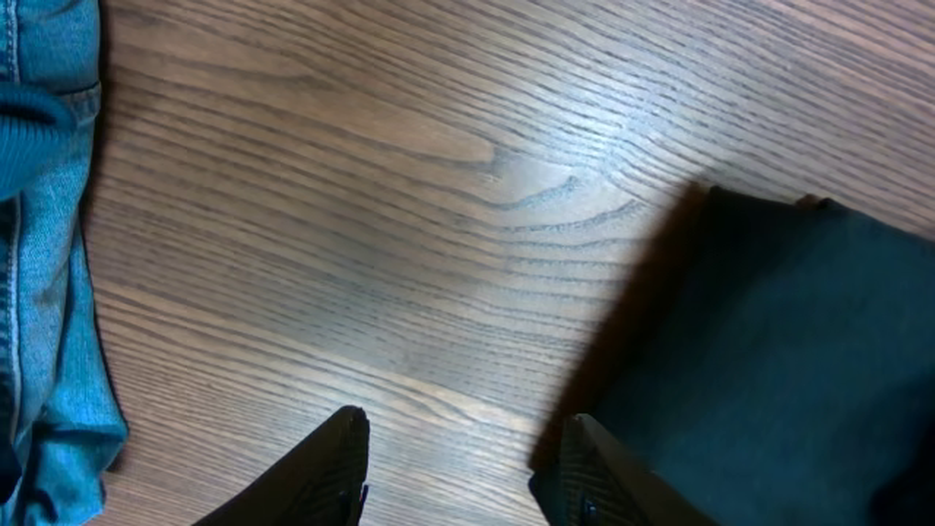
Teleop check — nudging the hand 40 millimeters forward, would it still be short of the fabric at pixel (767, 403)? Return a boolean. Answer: True
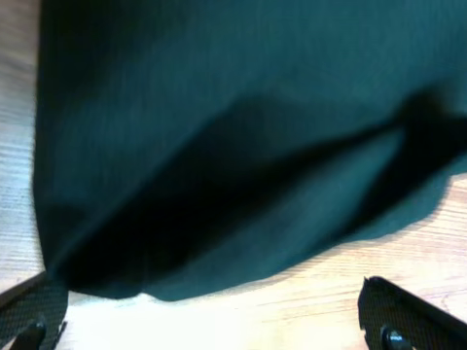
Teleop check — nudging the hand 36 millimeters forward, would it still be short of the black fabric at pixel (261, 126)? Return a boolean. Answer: True
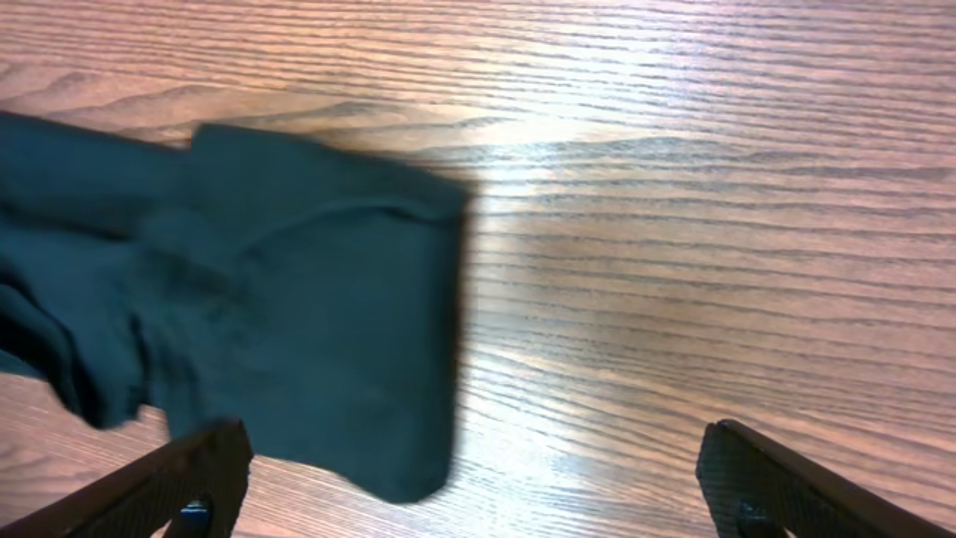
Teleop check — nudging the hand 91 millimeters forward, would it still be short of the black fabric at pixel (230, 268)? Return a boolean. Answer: True
